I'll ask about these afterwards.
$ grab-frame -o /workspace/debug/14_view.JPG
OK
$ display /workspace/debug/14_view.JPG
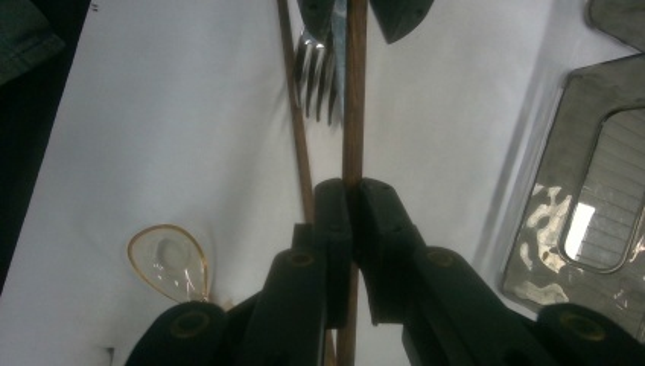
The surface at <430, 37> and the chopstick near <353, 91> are 110 mm apart.
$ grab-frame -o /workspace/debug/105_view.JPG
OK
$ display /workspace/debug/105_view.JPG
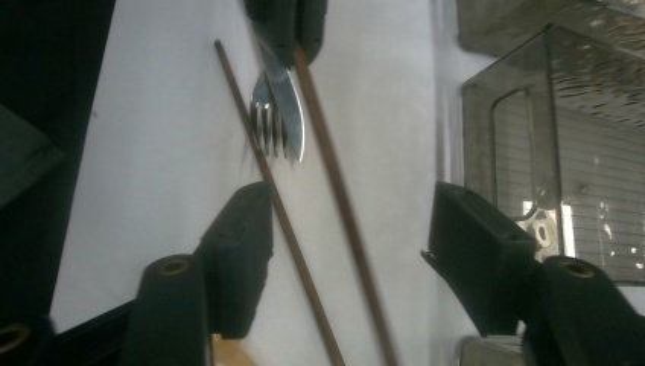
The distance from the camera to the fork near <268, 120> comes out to 212 mm.
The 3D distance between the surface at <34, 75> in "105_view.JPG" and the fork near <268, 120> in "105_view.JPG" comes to 177 mm.
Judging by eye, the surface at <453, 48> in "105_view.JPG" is 274 mm from the camera.
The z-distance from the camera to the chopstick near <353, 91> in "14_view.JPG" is 96 mm.
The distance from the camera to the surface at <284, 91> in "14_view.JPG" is 160 mm.
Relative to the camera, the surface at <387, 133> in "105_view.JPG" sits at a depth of 240 mm.
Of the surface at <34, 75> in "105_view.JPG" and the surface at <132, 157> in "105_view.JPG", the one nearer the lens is the surface at <132, 157> in "105_view.JPG".
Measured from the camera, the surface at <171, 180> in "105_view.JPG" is 189 mm away.
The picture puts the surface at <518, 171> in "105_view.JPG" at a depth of 206 mm.
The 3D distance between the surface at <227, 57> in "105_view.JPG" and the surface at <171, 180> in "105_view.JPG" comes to 86 mm.
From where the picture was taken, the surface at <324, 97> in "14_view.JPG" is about 166 mm away.
